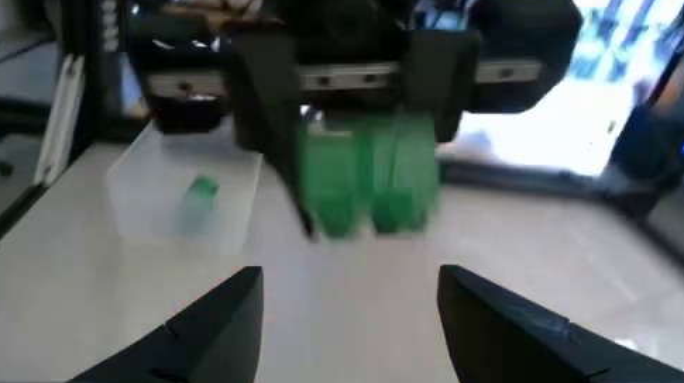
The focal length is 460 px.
quick one: wrist camera frame, up or down for the fingers to point at the block at column 367, row 173 -> up
How far away from the viewer does the block at column 367, row 173 sit (millimeters)? -> 138
Give the lateral move that would center the gripper on the block at column 367, row 173. Measure in millimeters. Count right as positive. -> +4
